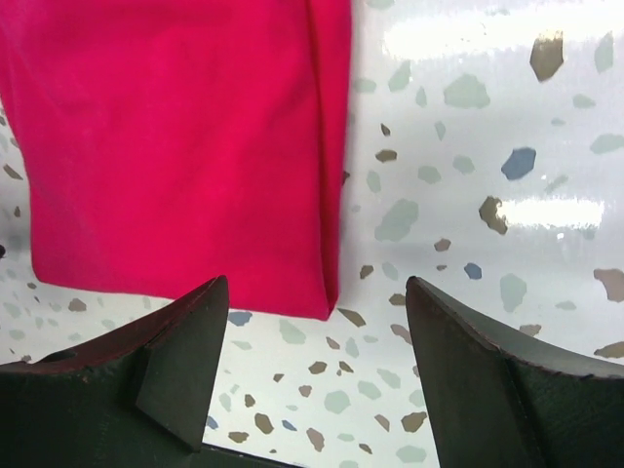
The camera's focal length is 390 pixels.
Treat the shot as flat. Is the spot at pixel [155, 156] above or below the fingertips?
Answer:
above
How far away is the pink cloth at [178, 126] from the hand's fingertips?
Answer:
0.115 metres
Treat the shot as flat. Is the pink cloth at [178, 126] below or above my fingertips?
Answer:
above
